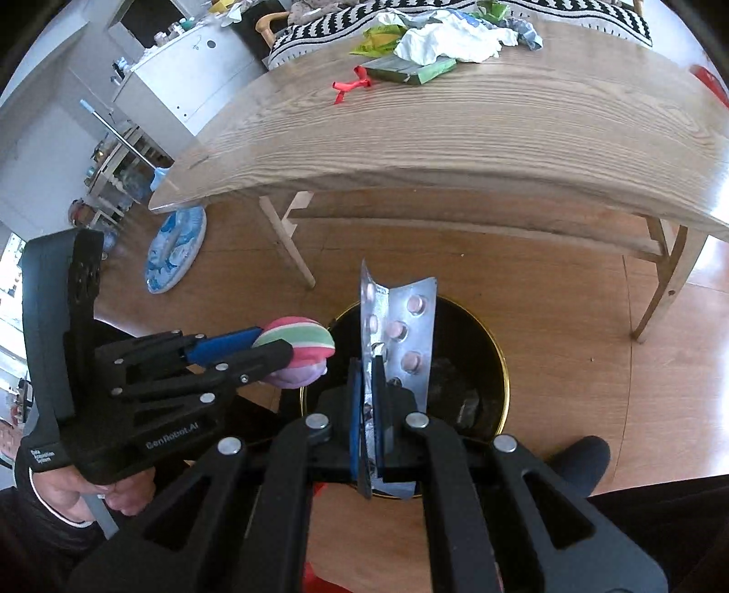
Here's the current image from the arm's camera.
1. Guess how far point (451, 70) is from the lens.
approximately 20.2 centimetres
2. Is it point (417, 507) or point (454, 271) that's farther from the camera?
point (454, 271)
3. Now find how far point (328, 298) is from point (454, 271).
approximately 31.5 centimetres
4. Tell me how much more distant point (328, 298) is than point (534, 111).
approximately 55.9 centimetres
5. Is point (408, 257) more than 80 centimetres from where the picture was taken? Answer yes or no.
no
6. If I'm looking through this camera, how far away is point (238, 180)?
approximately 24.7 centimetres
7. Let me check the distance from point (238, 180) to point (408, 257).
approximately 47.7 centimetres
